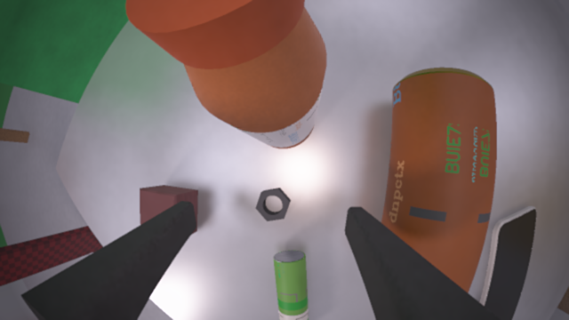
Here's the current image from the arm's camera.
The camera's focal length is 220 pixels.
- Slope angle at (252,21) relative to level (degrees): 90
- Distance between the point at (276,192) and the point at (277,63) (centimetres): 10.3
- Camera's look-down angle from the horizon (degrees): 84
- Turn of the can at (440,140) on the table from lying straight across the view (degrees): 84
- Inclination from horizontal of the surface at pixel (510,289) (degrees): 0
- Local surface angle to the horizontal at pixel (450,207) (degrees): 25
